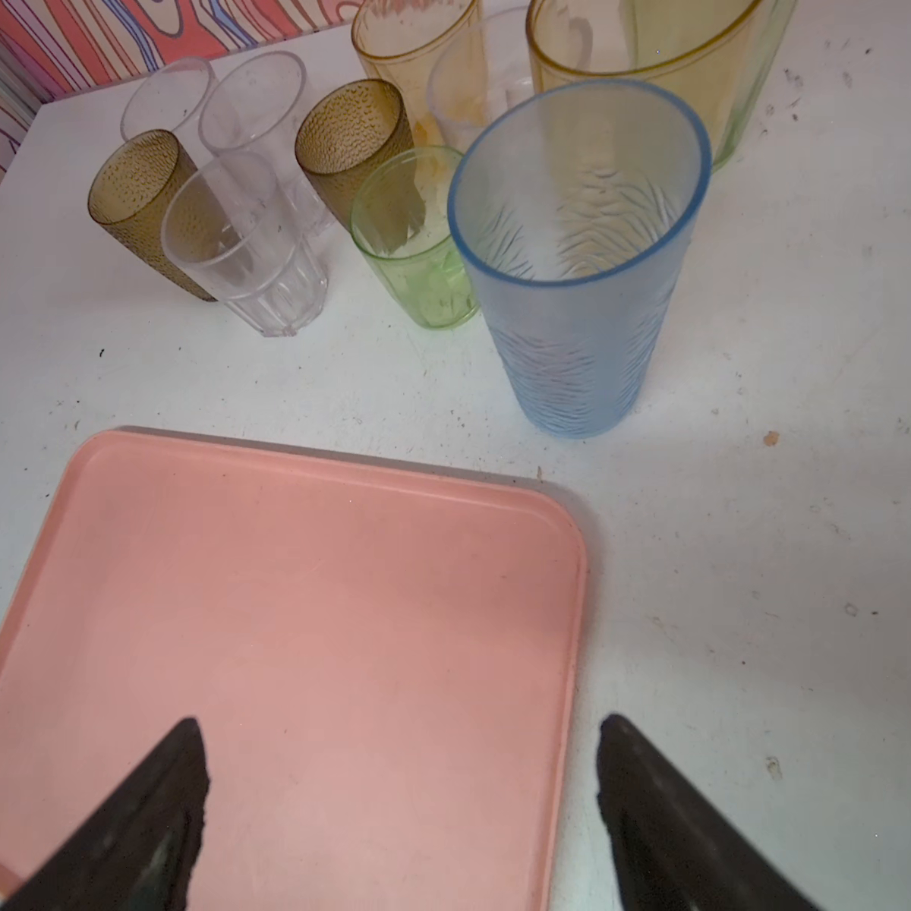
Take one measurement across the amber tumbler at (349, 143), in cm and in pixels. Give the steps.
True size: about 7.9 cm
Edges: (313, 186), (396, 88)
Apparent size = sqrt((396 - 313)^2 + (186 - 88)^2) = 128 px
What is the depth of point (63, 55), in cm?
64.3
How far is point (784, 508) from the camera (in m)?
0.237
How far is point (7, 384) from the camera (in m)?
0.483
